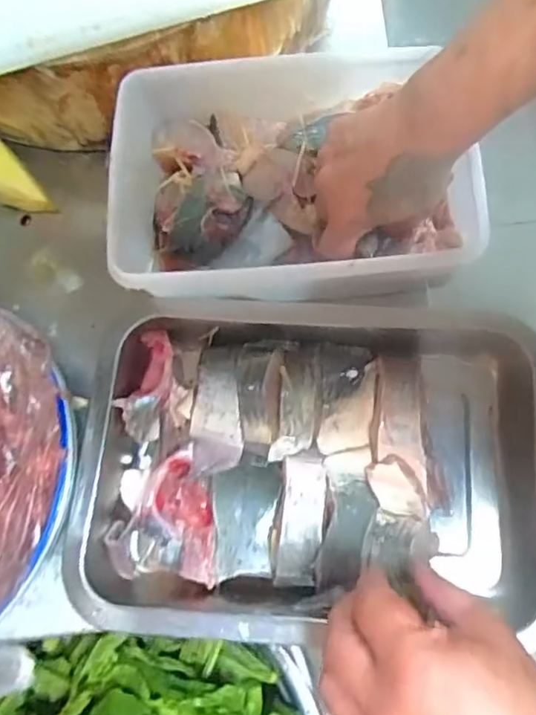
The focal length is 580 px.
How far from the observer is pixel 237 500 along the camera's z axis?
415mm

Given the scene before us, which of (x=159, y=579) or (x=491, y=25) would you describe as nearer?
(x=491, y=25)

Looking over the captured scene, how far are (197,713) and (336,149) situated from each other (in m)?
0.505

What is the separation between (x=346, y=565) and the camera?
0.384m

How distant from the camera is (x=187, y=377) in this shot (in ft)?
1.496

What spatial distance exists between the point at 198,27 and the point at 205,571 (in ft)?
1.234

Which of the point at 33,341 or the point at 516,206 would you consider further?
the point at 516,206

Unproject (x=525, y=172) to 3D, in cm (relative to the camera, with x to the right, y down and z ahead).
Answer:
(57.6, -41.2, 120.4)

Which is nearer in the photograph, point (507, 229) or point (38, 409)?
point (38, 409)

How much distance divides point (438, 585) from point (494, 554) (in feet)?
0.268

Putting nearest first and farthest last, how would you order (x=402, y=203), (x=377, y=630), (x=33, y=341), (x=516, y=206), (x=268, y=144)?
1. (x=377, y=630)
2. (x=402, y=203)
3. (x=33, y=341)
4. (x=268, y=144)
5. (x=516, y=206)

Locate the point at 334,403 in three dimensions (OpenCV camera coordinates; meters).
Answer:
(0.050, 0.032, 0.428)

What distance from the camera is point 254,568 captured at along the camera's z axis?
0.407 metres

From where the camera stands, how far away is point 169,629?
38.5 centimetres

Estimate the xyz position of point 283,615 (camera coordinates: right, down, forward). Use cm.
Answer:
(1.2, 15.6, 37.8)

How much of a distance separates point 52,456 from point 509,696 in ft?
0.947

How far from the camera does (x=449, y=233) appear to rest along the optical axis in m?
0.407

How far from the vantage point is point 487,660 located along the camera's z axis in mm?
283

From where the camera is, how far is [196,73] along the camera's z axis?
1.367 ft

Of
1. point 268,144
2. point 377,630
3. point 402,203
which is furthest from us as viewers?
point 268,144

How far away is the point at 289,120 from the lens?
470 millimetres

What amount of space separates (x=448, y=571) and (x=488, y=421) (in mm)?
107

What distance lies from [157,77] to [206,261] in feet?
0.450
